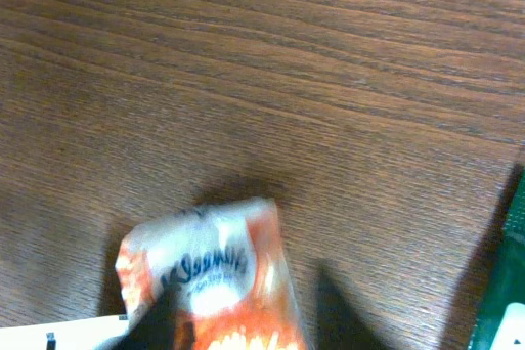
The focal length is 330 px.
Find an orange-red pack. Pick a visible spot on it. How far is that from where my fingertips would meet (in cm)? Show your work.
Where the fingertips would meet: at (237, 284), depth ≈ 9.5 cm
Orange-red pack: at (206, 252), depth ≈ 9.6 cm
Forward = object depth − fingertip depth = 9.6 − 9.5 = 0.1 cm
Right of the fingertips ≈ -0.9 cm
Down from the fingertips ≈ -0.9 cm
Distance = √(forward² + right² + down²) = √(0.1² + (-0.9)² + (-0.9)²) = 1.3 cm
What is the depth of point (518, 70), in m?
0.104
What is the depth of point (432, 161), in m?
0.111
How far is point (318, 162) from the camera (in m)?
0.119
